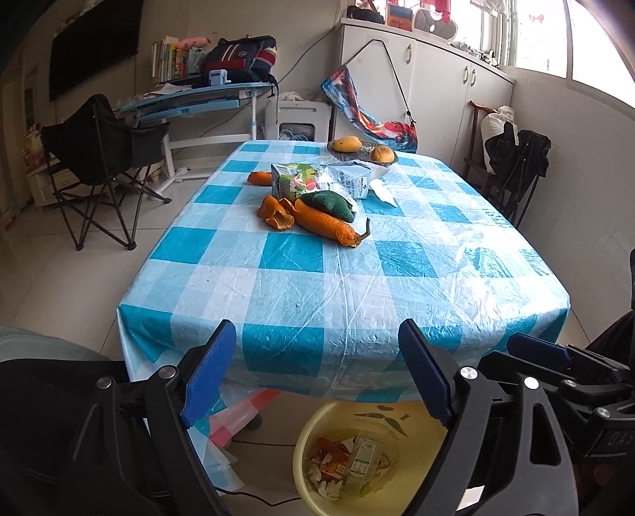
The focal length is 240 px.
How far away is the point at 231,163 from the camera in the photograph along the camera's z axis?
391 mm

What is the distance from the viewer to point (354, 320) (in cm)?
16.4

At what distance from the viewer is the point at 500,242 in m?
0.262

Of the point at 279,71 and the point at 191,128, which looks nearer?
the point at 279,71

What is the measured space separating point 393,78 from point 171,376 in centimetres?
144.7

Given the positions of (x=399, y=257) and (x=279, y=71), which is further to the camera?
(x=279, y=71)

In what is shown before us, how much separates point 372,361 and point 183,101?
4.314 ft

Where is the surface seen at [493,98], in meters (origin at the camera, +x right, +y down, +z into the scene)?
(1.133, -1.017, 0.990)

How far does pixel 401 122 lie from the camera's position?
3.776 feet

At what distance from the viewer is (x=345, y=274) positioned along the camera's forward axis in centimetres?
20.1

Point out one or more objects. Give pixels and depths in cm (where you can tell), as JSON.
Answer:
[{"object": "yellow bin", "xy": [401, 476]}, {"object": "desk", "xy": [191, 103], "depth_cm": 89.3}, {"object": "checked tablecloth", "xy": [357, 286], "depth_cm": 19.2}, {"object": "black folding chair", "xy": [99, 167]}, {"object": "long orange vegetable", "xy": [330, 226], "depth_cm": 22.9}, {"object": "juice carton", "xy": [296, 185], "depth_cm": 26.3}]

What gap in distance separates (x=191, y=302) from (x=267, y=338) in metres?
0.064

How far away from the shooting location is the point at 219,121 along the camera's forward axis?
128.7 centimetres

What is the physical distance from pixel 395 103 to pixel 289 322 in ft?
4.492

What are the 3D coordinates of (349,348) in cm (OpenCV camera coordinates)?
(2.2, 6.0, 15.3)

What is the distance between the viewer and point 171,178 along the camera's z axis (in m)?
1.315

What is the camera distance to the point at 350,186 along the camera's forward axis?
0.964 feet

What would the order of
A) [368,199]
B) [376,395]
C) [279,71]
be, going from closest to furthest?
[376,395], [368,199], [279,71]
